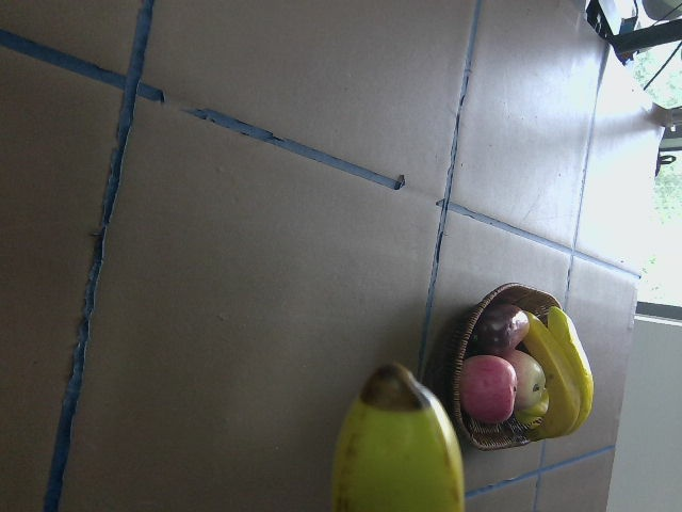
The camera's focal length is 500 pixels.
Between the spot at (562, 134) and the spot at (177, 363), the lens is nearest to the spot at (177, 363).
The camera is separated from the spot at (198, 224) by 40.3 centimetres.
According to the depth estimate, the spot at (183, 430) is 40.8 centimetres from the camera.
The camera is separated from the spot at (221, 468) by 43.5 centimetres.
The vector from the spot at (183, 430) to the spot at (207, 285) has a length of 12.1 centimetres.
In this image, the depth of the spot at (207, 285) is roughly 41.2 centimetres.
